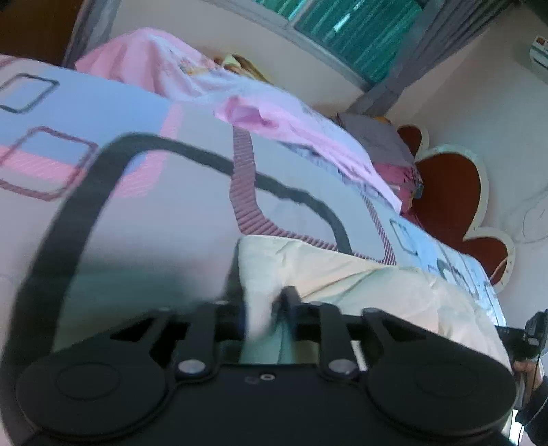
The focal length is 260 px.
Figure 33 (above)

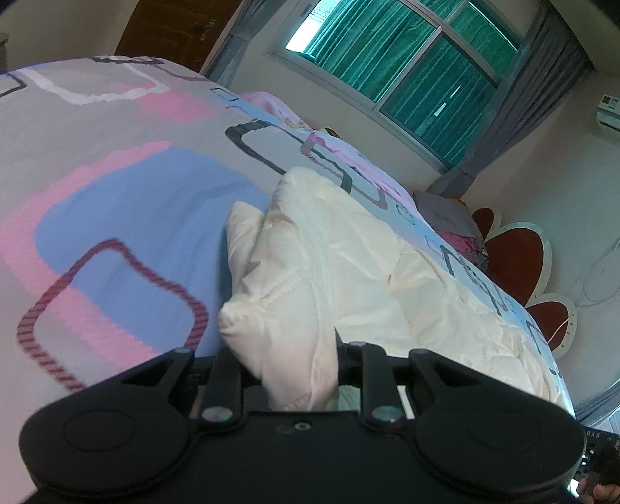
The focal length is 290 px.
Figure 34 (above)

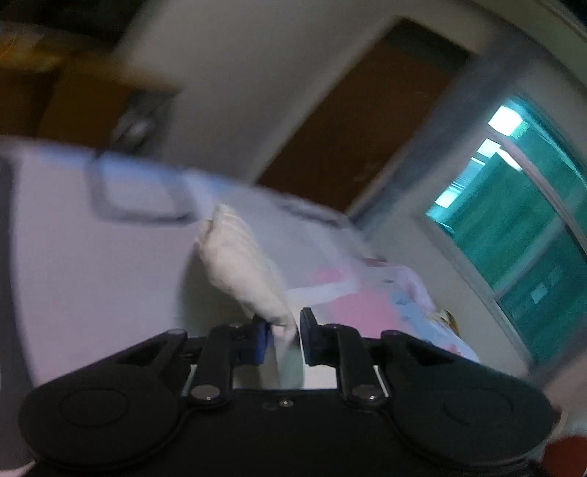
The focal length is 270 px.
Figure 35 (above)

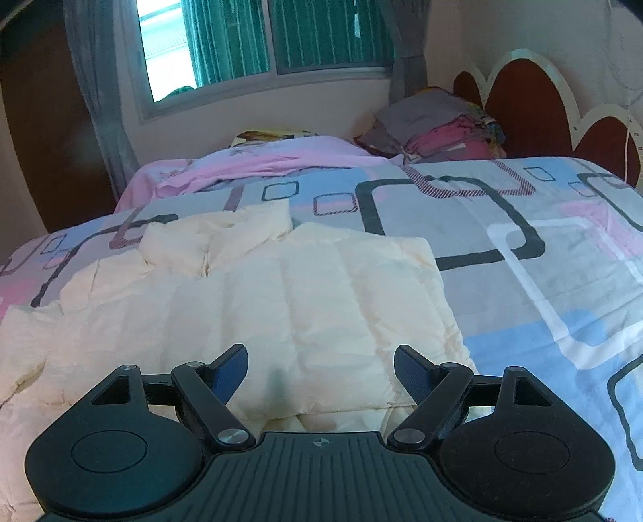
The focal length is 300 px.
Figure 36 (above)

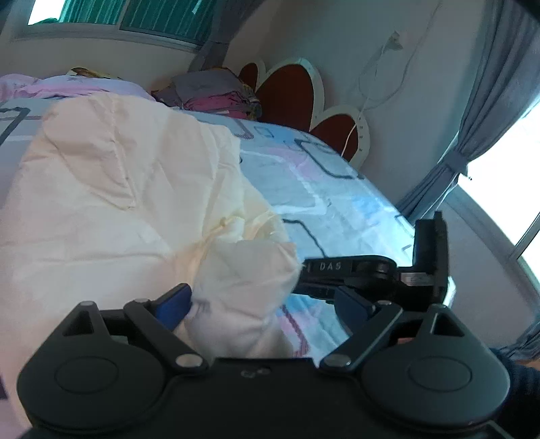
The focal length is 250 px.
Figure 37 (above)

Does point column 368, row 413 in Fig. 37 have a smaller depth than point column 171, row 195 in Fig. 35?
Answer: yep
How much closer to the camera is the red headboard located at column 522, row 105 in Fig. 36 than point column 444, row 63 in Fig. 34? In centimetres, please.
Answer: 51.4
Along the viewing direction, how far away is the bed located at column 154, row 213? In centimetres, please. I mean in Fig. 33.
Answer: 15.3
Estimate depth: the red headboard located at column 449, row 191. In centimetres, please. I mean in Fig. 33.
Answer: 128.2
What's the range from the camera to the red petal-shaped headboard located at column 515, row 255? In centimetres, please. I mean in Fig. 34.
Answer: 146.9
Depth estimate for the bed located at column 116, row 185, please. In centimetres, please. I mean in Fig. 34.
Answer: 20.6
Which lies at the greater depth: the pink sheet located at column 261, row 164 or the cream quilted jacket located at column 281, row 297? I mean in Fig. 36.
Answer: pink sheet
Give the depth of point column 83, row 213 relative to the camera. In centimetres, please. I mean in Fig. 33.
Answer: 12.0
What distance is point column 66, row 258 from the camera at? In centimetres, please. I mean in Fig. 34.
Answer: 14.3
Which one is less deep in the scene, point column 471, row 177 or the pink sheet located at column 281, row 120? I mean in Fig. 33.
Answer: pink sheet located at column 281, row 120
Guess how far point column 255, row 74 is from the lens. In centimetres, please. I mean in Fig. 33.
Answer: 104.1
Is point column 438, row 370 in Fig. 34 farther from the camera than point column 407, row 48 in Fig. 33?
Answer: nope
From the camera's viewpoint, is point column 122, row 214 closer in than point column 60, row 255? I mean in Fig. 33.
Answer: nope
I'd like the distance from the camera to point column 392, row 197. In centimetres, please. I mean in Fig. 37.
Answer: 108.1
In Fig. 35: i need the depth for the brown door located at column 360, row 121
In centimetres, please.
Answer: 178.0
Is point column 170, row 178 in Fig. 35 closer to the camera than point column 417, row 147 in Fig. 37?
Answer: yep
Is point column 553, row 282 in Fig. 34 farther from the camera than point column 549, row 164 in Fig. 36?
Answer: yep
